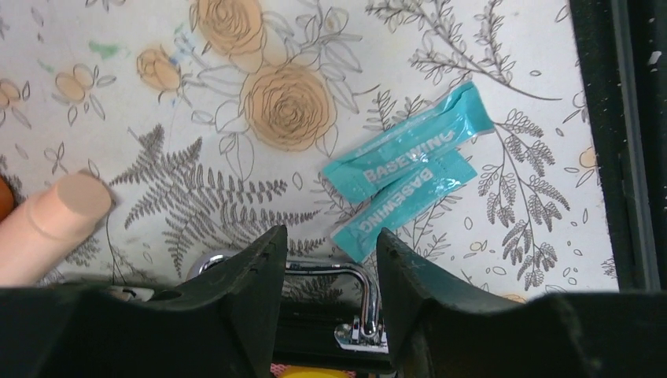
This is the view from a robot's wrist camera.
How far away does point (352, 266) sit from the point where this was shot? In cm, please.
18.4
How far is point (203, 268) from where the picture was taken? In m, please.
0.188
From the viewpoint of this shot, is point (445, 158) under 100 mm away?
No.
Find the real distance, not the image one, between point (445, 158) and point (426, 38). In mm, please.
52
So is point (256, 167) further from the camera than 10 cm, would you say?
Yes.
